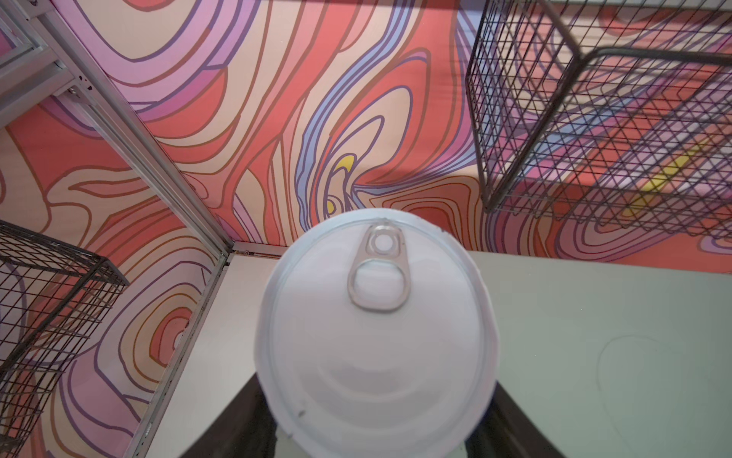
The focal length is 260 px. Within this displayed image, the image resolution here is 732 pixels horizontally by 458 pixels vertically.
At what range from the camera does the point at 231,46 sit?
0.28m

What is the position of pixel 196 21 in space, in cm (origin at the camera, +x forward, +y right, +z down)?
(26.7, -18.1, -19.9)

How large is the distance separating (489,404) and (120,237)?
51.4 centimetres

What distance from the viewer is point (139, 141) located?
0.37 metres

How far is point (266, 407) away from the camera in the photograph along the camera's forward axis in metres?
0.08

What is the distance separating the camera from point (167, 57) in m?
0.30

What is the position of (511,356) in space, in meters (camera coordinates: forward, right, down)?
(0.132, 0.074, 0.063)

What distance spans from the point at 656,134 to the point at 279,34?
44.7cm

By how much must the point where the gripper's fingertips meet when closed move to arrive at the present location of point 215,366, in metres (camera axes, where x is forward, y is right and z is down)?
(0.353, -0.268, 0.180)

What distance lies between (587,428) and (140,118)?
54.4 centimetres

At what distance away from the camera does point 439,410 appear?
0.07 m

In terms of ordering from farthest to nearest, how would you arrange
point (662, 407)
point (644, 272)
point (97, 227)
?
point (97, 227), point (644, 272), point (662, 407)

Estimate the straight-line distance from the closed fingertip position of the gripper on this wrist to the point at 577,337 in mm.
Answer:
121

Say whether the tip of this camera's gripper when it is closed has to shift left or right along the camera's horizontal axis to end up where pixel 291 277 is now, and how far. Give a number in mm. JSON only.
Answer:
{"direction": "left", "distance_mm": 26}

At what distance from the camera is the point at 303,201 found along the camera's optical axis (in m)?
0.47

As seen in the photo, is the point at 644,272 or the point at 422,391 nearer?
the point at 422,391

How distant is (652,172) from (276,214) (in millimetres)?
589

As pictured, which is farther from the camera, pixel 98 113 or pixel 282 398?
pixel 98 113

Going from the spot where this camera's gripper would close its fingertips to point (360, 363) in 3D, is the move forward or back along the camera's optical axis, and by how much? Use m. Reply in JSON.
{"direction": "back", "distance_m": 0.020}

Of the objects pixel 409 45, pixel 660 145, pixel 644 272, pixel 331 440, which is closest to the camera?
pixel 331 440

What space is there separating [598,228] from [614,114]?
21.4cm

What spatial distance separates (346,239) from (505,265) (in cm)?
11.4

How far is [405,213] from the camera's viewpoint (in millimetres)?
102

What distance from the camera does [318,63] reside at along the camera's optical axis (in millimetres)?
288

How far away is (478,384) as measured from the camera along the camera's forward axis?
0.232 ft

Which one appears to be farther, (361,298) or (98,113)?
(98,113)

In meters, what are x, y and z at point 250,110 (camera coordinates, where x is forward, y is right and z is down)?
(0.341, -0.157, -0.143)
